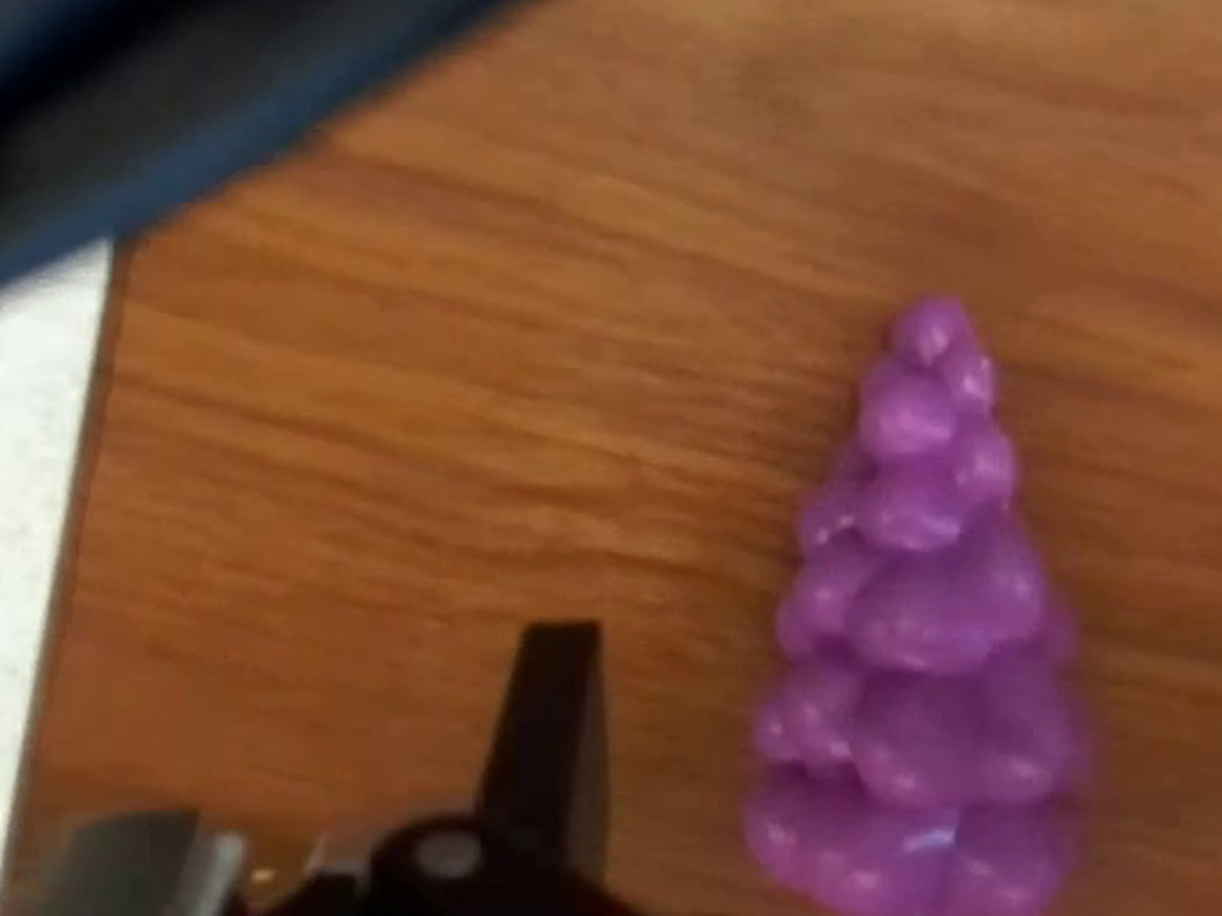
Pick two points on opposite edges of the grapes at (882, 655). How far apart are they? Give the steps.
Physical size ≈ 3.3 cm
Opposite edges: (777, 640), (1071, 682)
Apparent size = sqrt((1071 - 777)^2 + (682 - 640)^2) = 297 px
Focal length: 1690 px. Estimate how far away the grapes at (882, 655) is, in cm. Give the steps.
Distance from the camera = focal length * physical size / apparent size = 1690 * 3.3 / 297 = 18.8 cm
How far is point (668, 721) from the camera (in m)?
0.22
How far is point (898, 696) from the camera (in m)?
0.18
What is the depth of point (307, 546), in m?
0.22
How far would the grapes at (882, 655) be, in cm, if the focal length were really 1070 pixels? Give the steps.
Distance from the camera = focal length * physical size / apparent size = 1070 * 3.3 / 297 = 11.9 cm
